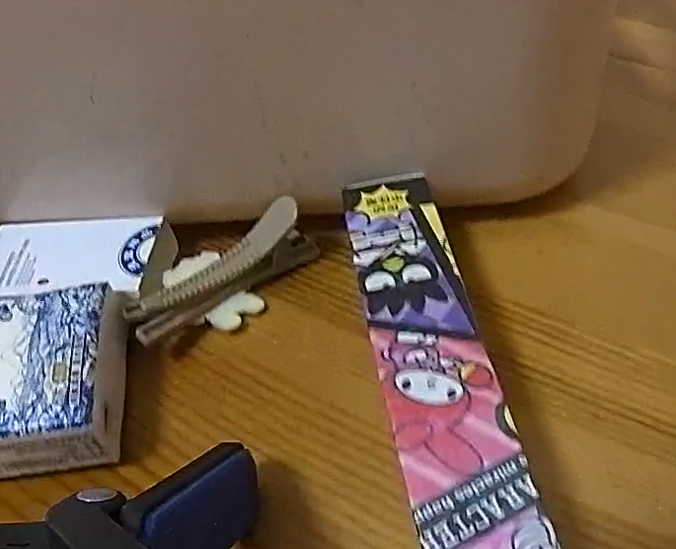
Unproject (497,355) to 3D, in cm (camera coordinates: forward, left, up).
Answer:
(18.0, -4.0, -2.0)

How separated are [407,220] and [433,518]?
8.2 centimetres

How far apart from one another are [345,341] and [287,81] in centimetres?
6.7

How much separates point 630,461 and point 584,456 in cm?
1.1

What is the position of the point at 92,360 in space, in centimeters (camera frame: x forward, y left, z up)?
(16.7, 5.9, -2.0)

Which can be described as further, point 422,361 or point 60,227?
point 60,227

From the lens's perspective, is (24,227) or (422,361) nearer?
(422,361)

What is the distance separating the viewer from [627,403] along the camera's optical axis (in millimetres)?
165

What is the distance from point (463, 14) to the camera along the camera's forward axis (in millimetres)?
164

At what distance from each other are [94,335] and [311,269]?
6.7 centimetres

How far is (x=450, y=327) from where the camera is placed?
0.517 ft

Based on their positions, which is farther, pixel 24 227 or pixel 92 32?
pixel 24 227

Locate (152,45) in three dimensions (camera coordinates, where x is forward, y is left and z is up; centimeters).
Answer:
(17.3, 4.7, 5.5)

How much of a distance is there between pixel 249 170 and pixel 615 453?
0.120m

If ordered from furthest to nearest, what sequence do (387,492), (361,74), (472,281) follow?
(472,281) > (361,74) > (387,492)

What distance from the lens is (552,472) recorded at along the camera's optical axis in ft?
0.506

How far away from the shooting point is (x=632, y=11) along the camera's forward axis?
325mm

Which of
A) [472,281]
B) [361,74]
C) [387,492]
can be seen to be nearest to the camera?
[387,492]

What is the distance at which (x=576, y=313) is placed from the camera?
188mm

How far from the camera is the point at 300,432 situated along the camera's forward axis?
172mm

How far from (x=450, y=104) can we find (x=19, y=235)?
0.447 feet

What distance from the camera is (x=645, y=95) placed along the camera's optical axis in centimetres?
26.5

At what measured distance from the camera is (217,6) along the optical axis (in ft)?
0.539
